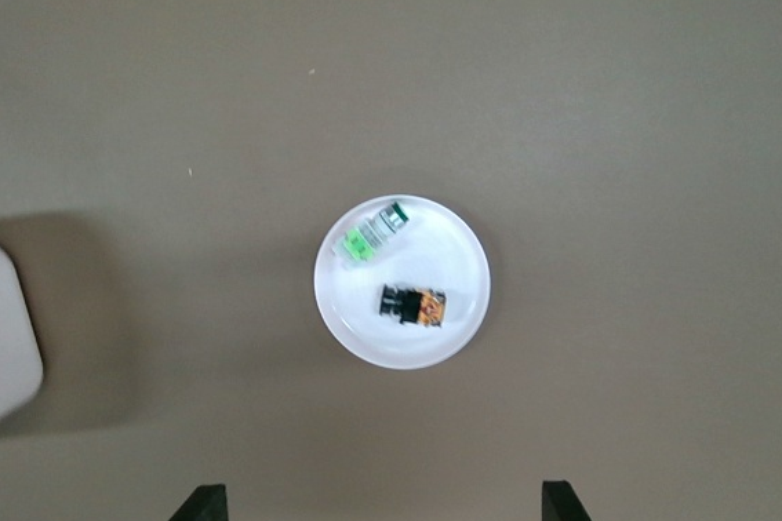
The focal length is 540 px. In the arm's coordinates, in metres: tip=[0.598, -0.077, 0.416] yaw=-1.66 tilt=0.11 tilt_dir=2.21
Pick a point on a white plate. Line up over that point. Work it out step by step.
White plate: at (436, 254)
Spot straight below the gripper: (438, 279)
Error right in the picture: about -0.002 m
Error up in the picture: about 0.027 m
Picture right, in the arm's axes = (cos(yaw), sin(yaw)) = (cos(-1.66), sin(-1.66)) = (-0.089, -0.996)
Picture up, in the arm's axes = (-sin(yaw), cos(yaw)) = (0.996, -0.089)
Move = error right * picture right + error up * picture up = -0.002 * (-0.089, -0.996) + 0.027 * (0.996, -0.089) = (0.027, 0.000) m
Goal = tip + move = (0.598, -0.077) + (0.027, 0.000) = (0.625, -0.077) m
Length of the move = sqrt(0.027^2 + 0.000^2) = 0.027 m
Lined up before moving (within 0.02 m)? 0.027 >= 0.02, so no
